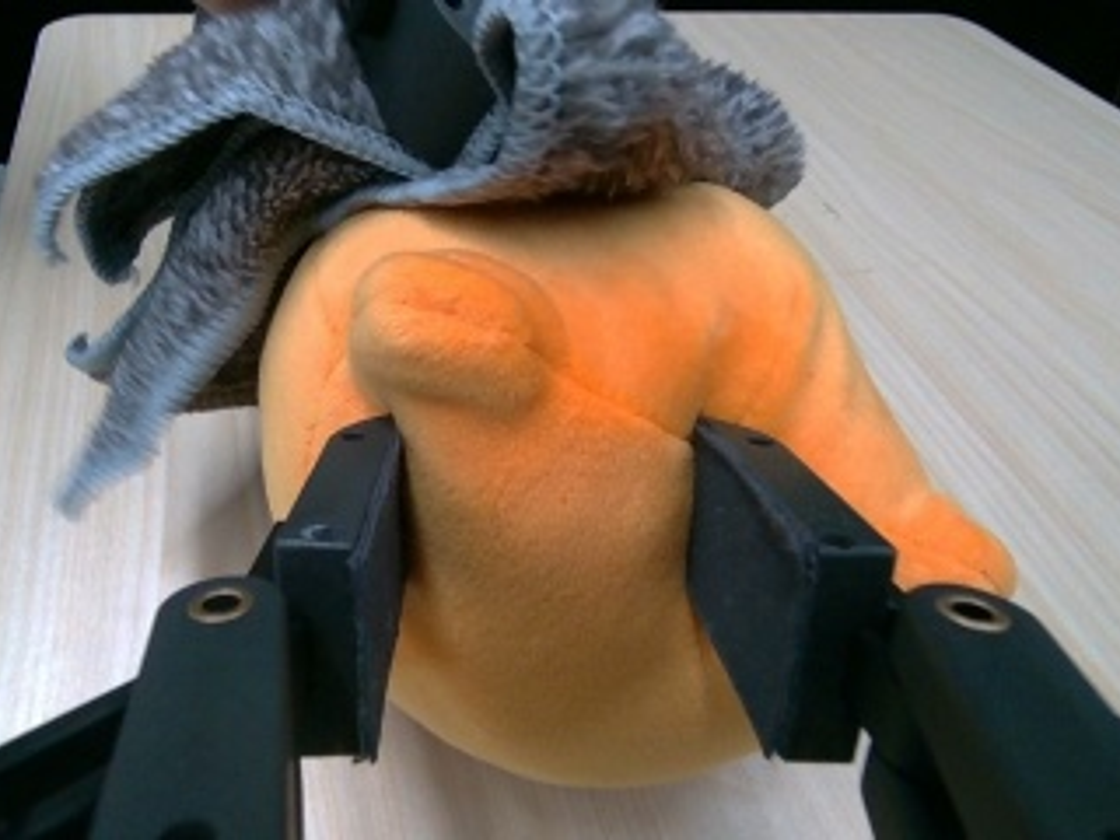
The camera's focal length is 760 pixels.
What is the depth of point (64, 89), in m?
0.35
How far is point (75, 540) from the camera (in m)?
0.20
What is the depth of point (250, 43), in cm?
11.4
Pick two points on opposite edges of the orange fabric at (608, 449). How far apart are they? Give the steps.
Actual span ≈ 6.8 cm
Endpoints: (411, 576), (832, 306)
Span in pixels = √((832 − 411)² + (576 − 306)²) = 500 px
